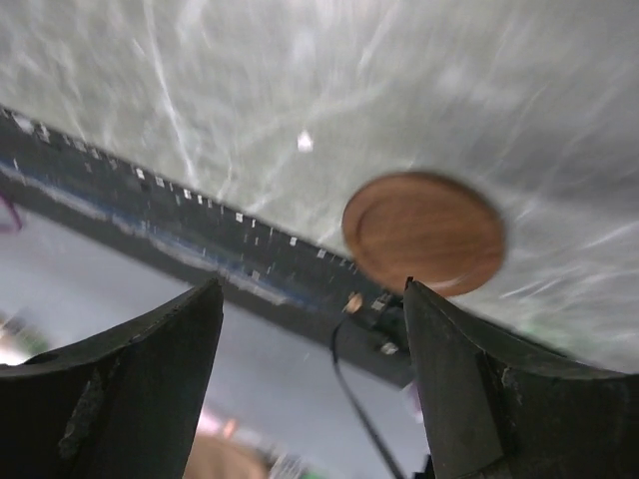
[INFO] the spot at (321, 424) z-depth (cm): 48
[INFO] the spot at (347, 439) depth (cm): 48
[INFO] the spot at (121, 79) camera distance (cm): 23
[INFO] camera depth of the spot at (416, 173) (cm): 20
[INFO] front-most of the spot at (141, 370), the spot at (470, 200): spot at (141, 370)
